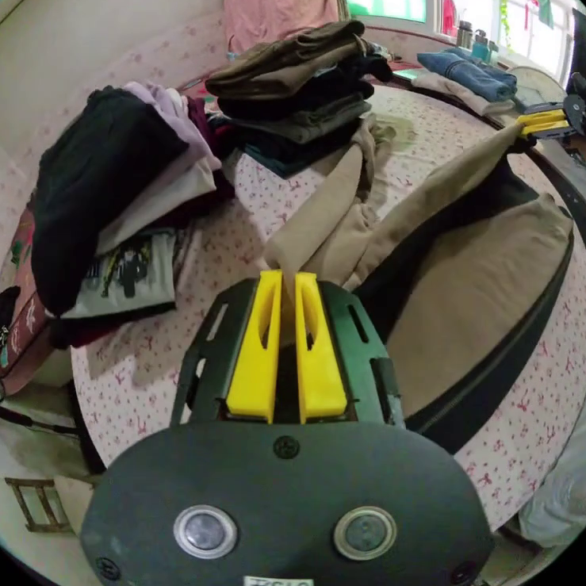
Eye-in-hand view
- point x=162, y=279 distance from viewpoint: 34cm
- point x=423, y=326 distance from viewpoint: 27cm
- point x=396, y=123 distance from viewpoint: 50cm
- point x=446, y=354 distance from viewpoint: 26cm
